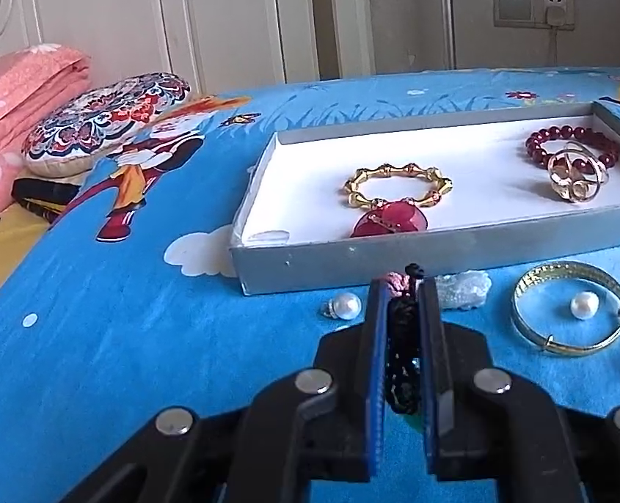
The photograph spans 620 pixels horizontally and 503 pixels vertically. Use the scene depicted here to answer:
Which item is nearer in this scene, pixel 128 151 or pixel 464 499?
pixel 464 499

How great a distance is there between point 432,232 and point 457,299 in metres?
0.036

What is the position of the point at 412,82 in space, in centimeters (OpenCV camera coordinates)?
(12.8, -21.6, 53.9)

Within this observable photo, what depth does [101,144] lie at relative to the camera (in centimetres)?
69.5

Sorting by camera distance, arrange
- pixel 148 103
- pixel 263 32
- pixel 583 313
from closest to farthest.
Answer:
pixel 583 313 → pixel 148 103 → pixel 263 32

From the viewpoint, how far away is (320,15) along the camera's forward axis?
0.870 metres

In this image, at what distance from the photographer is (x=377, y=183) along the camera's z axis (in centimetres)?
32.8

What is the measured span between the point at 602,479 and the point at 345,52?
0.928m

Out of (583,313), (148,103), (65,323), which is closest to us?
(583,313)

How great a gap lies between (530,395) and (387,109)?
0.443 meters

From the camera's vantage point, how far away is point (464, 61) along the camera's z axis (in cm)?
85.2

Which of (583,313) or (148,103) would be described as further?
(148,103)

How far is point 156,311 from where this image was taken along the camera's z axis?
0.843ft

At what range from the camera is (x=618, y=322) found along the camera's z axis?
0.180m

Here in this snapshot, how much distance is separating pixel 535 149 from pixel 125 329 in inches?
12.52

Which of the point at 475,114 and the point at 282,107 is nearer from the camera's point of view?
the point at 475,114

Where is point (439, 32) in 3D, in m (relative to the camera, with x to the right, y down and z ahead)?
(0.261, -0.456, 0.836)

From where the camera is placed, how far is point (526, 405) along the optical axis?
0.210ft

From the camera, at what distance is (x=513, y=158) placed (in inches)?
12.74

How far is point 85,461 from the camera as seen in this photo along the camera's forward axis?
175 mm

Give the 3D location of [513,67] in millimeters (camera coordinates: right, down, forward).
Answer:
(420, -384, 820)

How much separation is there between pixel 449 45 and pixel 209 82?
57.9 centimetres

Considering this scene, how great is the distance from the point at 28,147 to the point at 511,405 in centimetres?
88.7
